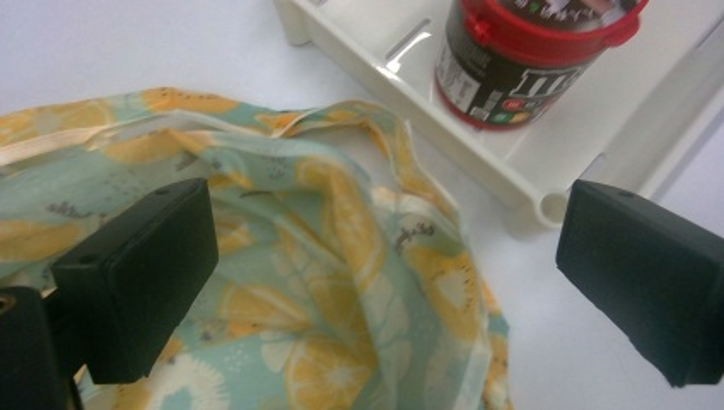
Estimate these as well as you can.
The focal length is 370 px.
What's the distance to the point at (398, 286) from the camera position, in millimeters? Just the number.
117
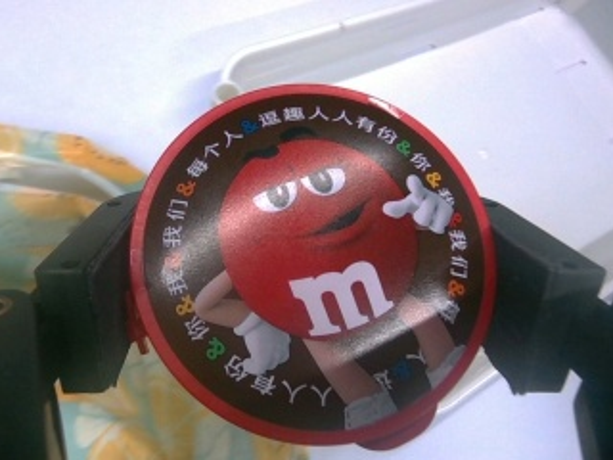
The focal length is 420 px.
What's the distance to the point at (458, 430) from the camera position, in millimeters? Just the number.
235
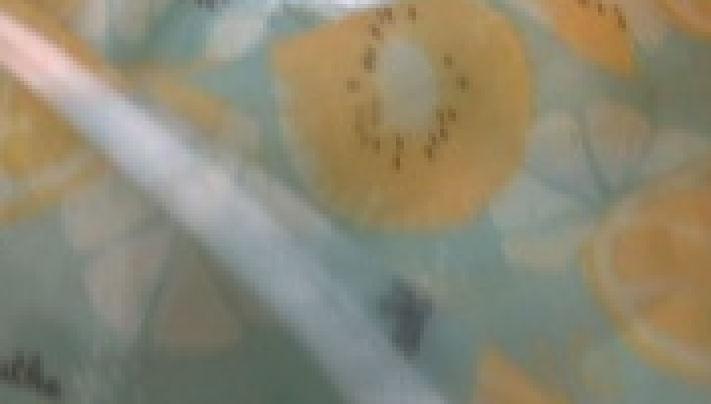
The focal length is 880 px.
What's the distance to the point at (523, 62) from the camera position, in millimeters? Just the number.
154
